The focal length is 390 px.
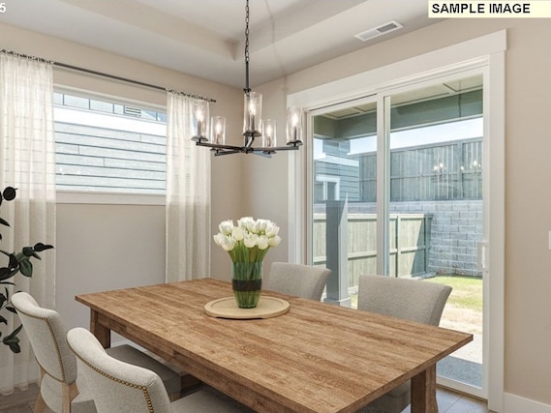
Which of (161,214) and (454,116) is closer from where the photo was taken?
(454,116)

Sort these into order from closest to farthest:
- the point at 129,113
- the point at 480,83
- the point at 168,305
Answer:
the point at 168,305
the point at 480,83
the point at 129,113

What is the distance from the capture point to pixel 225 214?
418cm

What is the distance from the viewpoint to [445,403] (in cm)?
260

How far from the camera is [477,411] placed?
2497 mm

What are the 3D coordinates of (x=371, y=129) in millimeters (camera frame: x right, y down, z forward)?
(827, -669, 3364)

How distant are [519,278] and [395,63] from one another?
1.78 m

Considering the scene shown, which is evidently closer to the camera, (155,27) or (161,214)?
(155,27)

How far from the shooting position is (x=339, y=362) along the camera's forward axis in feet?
4.30

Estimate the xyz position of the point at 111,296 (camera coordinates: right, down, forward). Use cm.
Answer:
(-98, 54, 232)

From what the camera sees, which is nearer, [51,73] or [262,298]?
[262,298]

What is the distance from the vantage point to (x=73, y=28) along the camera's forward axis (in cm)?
287

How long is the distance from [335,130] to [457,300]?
179 centimetres

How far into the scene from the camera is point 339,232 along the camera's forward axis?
3.62 metres

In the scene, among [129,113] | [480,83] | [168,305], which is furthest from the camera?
[129,113]

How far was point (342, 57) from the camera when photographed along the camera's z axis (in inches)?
134

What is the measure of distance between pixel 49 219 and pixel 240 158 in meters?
2.06

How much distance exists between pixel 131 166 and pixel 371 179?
7.06 feet

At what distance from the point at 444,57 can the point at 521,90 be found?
57 cm

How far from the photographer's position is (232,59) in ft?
11.5

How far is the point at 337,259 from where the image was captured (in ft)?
11.9

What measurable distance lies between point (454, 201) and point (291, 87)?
1.92 meters

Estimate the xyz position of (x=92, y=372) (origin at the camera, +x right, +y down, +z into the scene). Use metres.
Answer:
(-0.50, 0.45, 1.05)
